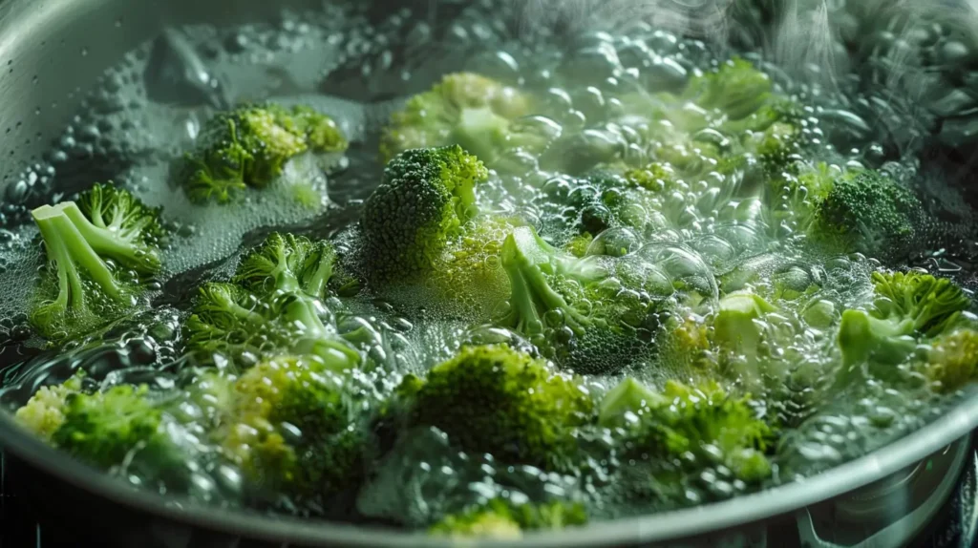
Compute the depth of the broccoli stalk at [271, 306] in camera coordinates. Answer in centimeters. 37.3 cm
Compute the depth difference, the point at [821, 160] minus the point at [635, 410]. Answer in centimeters. 9.1 cm
How much distance separates the camera from the broccoli stem at [533, 292], in centimeters? 37.8 cm
i need the depth for the broccoli floret at [500, 406]
Answer in centimeters. 33.3 cm
Can you tell how far the point at [492, 137] is from the camera, in centimeters? 44.0 cm
